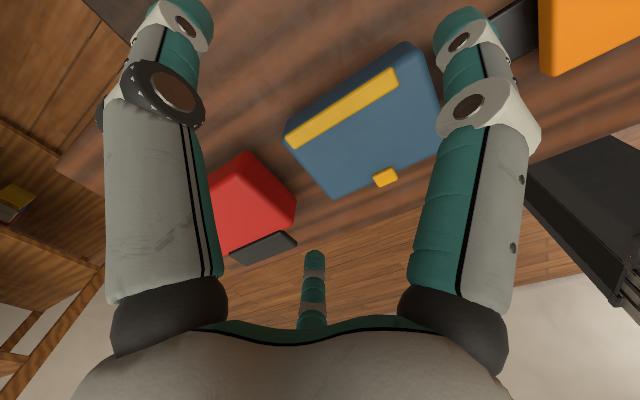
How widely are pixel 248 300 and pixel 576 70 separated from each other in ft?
9.928

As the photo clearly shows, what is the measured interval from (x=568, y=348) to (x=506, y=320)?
1.357 ft

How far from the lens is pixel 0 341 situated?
182.7cm

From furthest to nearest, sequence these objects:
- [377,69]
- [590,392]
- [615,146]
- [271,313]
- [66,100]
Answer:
1. [271,313]
2. [590,392]
3. [66,100]
4. [615,146]
5. [377,69]

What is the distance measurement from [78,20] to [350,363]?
152.1 centimetres

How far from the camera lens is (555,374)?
185.3cm

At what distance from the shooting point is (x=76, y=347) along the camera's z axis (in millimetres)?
2144

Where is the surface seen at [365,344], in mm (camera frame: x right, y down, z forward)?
(7, 21, 33)

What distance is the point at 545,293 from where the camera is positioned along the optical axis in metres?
2.183

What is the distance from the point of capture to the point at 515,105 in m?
0.050

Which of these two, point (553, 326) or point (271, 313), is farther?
point (271, 313)

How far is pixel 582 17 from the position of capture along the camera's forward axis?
0.691ft

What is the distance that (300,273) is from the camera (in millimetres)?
2259

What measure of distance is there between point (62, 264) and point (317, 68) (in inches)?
67.67

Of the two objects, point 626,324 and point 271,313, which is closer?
point 626,324

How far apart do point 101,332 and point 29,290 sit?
1237 millimetres

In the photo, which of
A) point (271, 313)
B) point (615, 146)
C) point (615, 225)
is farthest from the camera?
point (271, 313)

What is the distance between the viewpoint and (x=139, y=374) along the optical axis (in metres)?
0.031

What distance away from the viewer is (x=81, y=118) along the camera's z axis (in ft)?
3.964

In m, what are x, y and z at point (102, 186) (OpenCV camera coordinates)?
(-0.408, -0.025, 0.429)

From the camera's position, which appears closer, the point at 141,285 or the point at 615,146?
the point at 141,285

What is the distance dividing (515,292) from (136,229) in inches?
124.92

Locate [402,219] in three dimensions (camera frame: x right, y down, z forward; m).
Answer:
(0.608, 0.144, 1.686)
